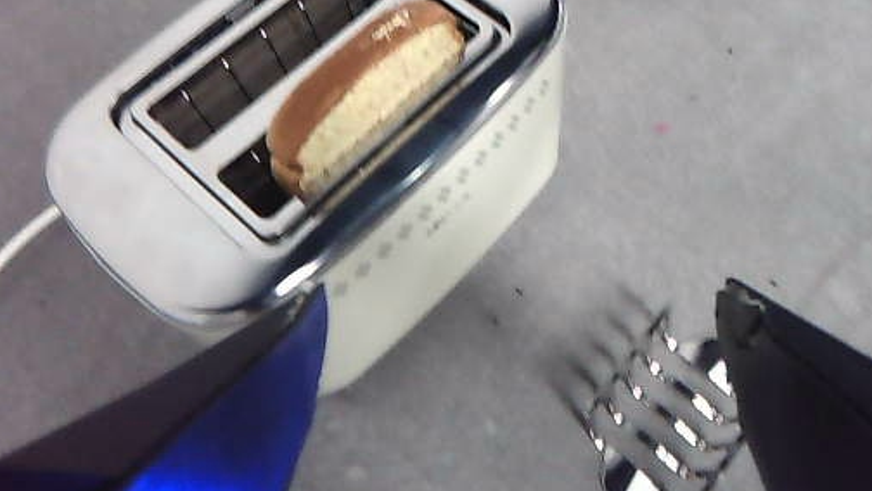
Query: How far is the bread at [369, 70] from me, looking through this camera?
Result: 33.5 cm.
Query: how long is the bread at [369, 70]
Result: 10.6 cm.
